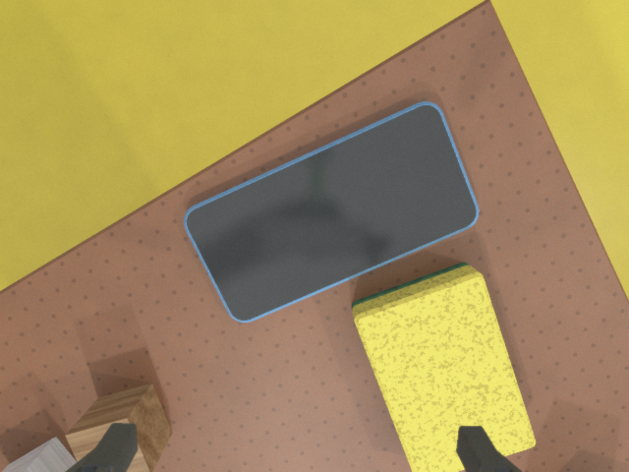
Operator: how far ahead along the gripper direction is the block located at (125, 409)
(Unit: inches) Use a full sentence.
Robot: The approach depth from the fingertips to the block located at (125, 409) is about 4.0 in.
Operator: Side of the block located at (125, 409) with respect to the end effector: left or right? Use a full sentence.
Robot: For alignment with the block located at (125, 409), the direction of travel is left.
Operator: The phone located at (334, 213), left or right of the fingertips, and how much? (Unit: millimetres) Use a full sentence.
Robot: The arm's lateral step to align the jaws with the phone located at (334, 213) is 18 mm right.
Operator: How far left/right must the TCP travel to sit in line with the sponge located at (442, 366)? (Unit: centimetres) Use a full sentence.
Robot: With respect to the gripper tips, the lateral displacement of the sponge located at (442, 366) is 7.6 cm right.
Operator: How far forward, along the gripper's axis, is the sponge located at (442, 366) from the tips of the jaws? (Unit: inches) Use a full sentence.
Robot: Moving straight along its axis, the tool tip reaches the level of the sponge located at (442, 366) after 3.9 in.
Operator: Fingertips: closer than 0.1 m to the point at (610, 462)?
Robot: Nope
